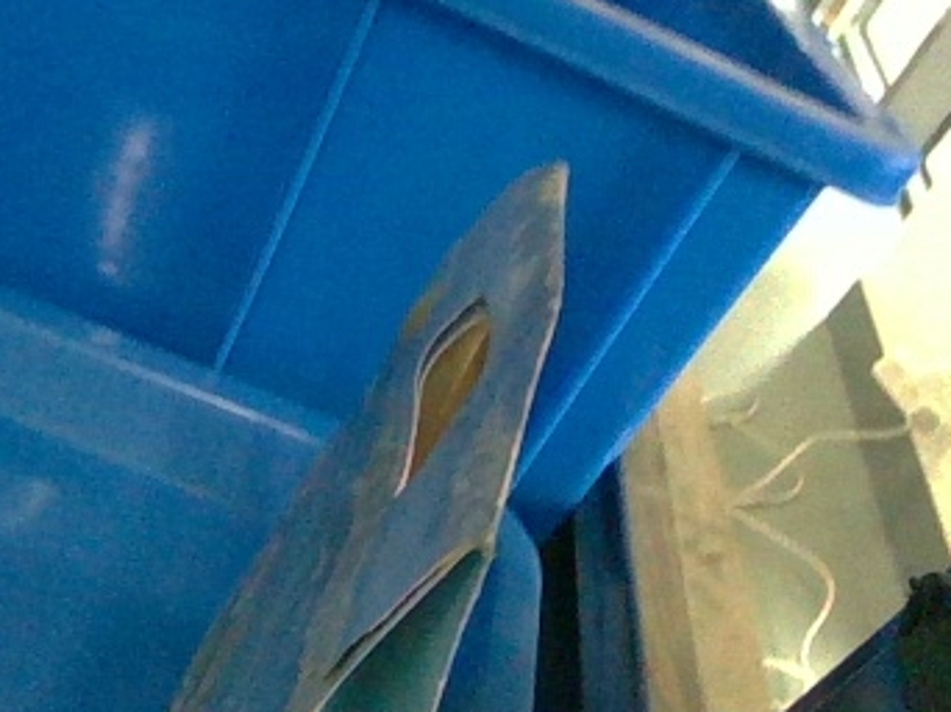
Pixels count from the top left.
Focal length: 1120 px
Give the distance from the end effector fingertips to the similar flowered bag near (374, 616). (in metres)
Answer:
0.029 m
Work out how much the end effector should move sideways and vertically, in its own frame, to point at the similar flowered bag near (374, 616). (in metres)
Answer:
0.005 m left / 0.022 m down
